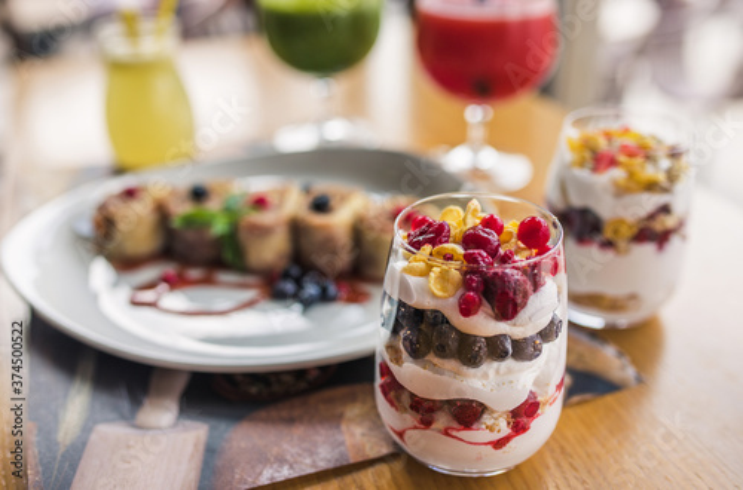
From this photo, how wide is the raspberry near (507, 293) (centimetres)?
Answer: roughly 2.1 cm
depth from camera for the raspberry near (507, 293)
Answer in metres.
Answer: roughly 0.478 m
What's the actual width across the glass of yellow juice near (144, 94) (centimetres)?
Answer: roughly 6.0 cm
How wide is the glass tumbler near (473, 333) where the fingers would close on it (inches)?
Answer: roughly 3.3 in
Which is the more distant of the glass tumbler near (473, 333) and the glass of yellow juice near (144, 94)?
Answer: the glass of yellow juice
